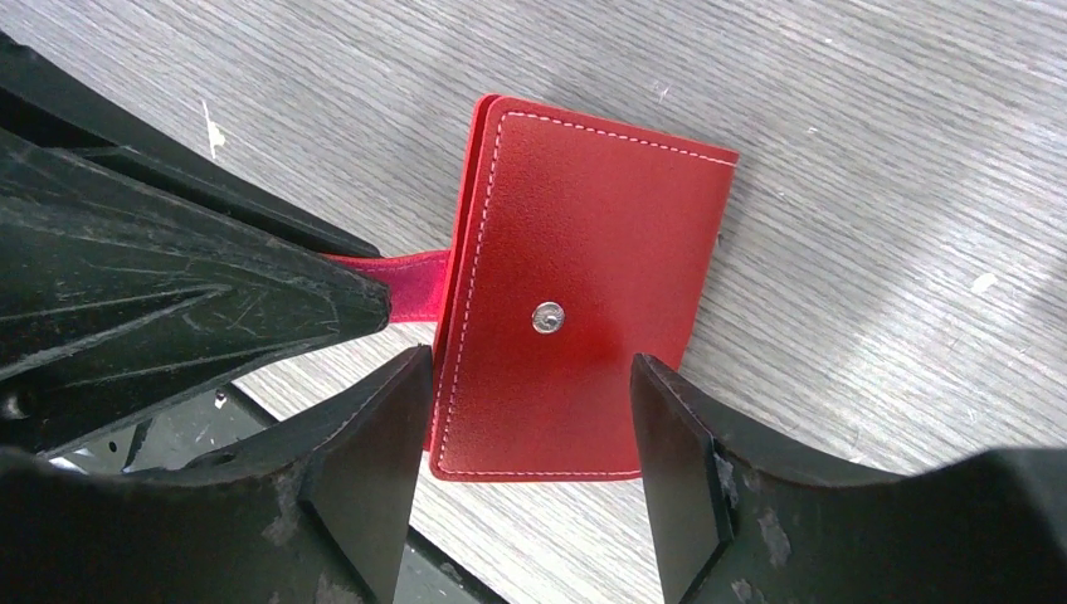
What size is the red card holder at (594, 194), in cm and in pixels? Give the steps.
Actual size ≈ 10.3 cm
Opposite edges: (526, 480), (609, 121)
Size in the image = √((609 − 526)² + (480 − 121)²) = 368 px
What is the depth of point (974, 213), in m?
0.14
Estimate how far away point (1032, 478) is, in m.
0.03
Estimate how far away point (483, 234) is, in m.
0.13
